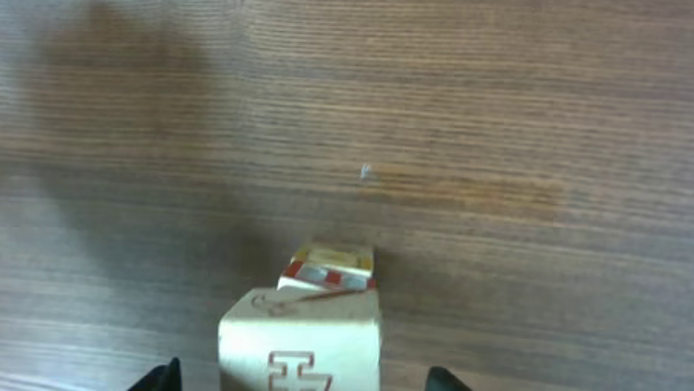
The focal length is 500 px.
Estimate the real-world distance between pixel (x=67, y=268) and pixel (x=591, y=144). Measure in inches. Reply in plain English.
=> About 10.3 inches, straight-line.
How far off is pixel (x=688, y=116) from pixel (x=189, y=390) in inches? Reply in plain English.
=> Looks like 10.4 inches.
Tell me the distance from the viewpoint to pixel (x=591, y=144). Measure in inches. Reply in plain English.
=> 9.1 inches from the camera.
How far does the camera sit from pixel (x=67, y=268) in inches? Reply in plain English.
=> Maybe 9.8 inches.
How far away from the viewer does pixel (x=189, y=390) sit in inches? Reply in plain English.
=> The camera is 9.8 inches from pixel (x=189, y=390).
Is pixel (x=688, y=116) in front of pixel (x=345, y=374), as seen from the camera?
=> No
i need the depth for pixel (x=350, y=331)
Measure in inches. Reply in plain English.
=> 3.8 inches or so.
